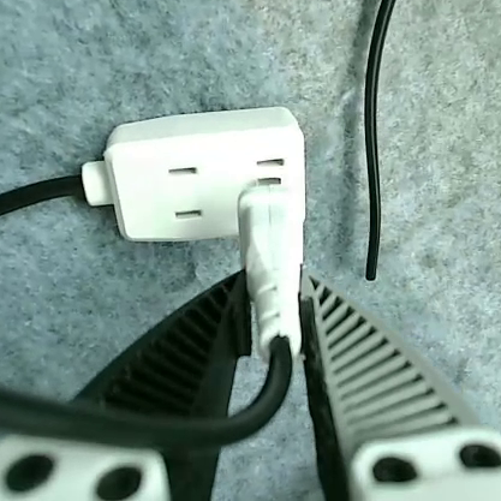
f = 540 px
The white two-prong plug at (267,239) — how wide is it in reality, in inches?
Somewhere near 0.4 in.
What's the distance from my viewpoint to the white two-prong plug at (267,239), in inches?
Roughly 4.6 in.
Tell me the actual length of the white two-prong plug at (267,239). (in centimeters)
It measures roughly 3.4 cm.
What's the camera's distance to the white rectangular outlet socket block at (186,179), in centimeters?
Looks like 13.6 cm.
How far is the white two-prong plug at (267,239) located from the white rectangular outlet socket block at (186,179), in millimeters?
Best guess: 31 mm.
